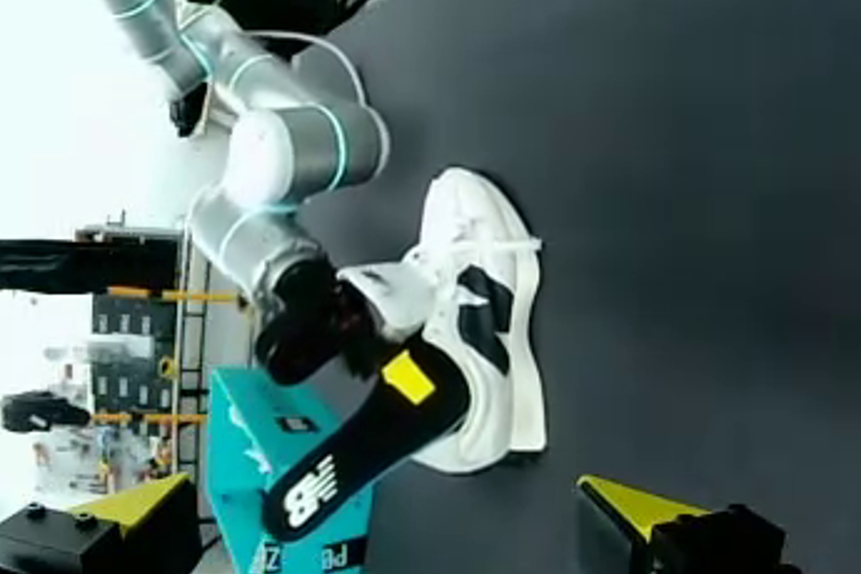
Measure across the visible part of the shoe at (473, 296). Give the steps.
Real span: about 27.7 cm
Endpoints: (470, 173), (479, 467)
Span in the image = sqrt((479 - 470)^2 + (467 - 173)^2) = 294 px
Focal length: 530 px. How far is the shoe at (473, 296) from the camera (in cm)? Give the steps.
Depth = focal length * real span / span in the image = 530 * 27.7 / 294 = 49.9 cm
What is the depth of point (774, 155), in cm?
27.2
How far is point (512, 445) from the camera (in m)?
0.453
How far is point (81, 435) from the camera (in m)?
3.134
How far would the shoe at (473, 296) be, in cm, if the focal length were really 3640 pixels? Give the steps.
Depth = focal length * real span / span in the image = 3640 * 27.7 / 294 = 343.0 cm
